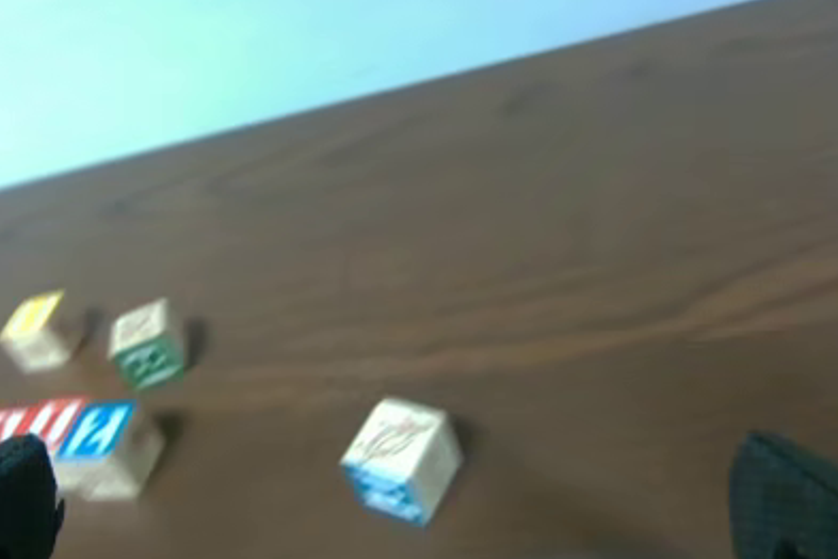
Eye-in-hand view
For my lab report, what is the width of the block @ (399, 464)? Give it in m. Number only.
0.039
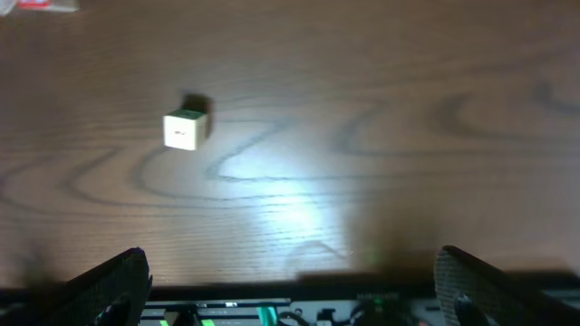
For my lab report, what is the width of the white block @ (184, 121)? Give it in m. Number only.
0.039
